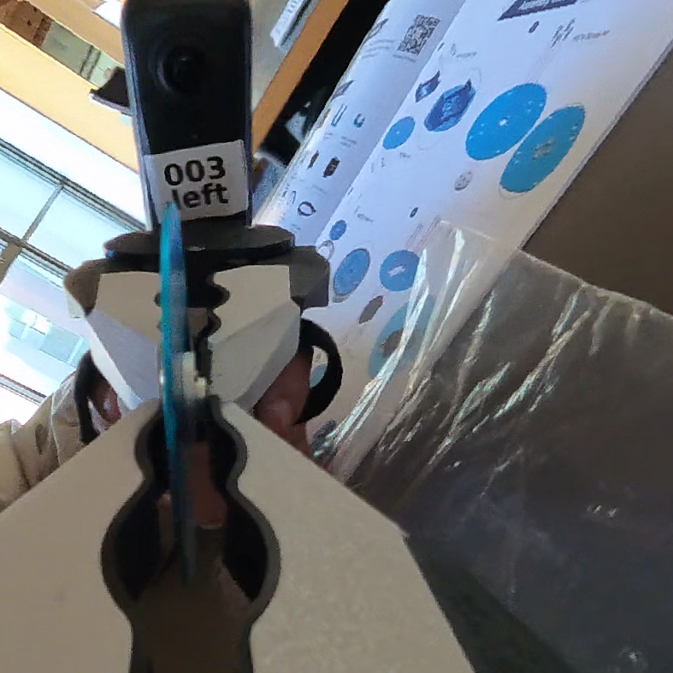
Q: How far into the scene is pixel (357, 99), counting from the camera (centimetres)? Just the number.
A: 48.5
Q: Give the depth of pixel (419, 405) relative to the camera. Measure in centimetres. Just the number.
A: 25.8
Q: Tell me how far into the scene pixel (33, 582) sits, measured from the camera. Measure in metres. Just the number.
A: 0.077
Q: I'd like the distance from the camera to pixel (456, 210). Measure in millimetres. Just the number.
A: 322
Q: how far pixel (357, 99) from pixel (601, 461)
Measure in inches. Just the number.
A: 14.1
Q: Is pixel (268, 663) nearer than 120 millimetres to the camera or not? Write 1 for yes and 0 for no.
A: 1
